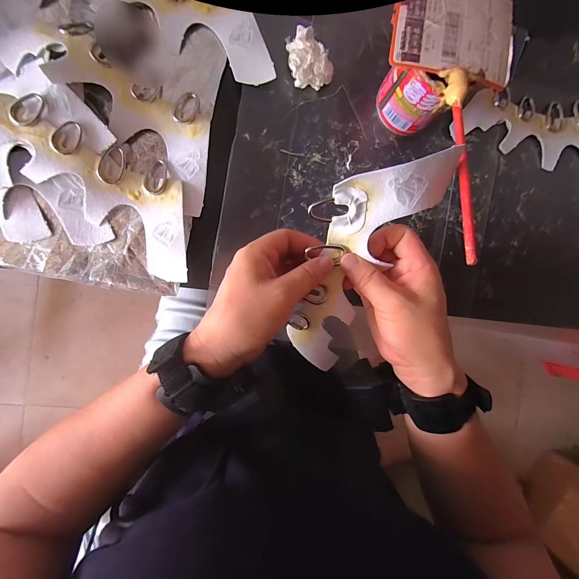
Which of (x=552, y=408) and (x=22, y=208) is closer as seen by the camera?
(x=22, y=208)

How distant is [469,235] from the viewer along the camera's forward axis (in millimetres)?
185

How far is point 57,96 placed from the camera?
0.762 ft

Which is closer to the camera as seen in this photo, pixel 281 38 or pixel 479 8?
pixel 479 8

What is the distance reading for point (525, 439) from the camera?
1.114 metres

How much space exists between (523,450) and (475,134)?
1.351 m

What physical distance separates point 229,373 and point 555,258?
368mm

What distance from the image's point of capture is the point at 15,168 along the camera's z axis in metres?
0.241

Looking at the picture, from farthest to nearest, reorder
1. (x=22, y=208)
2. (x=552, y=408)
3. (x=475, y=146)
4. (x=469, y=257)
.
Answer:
1. (x=552, y=408)
2. (x=475, y=146)
3. (x=22, y=208)
4. (x=469, y=257)

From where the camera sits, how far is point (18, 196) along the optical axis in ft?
0.822

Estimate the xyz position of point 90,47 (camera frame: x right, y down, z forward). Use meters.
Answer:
(-0.164, -0.200, 0.235)

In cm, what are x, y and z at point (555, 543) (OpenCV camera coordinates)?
(90.9, 86.8, 97.0)

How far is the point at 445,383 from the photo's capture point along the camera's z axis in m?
0.208

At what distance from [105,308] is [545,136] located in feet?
3.820

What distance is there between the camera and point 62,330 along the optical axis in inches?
37.73

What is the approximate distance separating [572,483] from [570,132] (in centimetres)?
128.5

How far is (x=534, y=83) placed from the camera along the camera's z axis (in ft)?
1.000

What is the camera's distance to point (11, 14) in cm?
24.7

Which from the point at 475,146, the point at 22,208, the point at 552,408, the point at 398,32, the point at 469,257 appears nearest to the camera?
the point at 469,257

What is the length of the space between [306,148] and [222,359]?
0.715 ft

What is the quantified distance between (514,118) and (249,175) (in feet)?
0.941

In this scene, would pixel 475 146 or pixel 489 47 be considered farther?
pixel 475 146

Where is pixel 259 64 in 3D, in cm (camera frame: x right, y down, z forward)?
(-2.8, -20.6, 26.0)
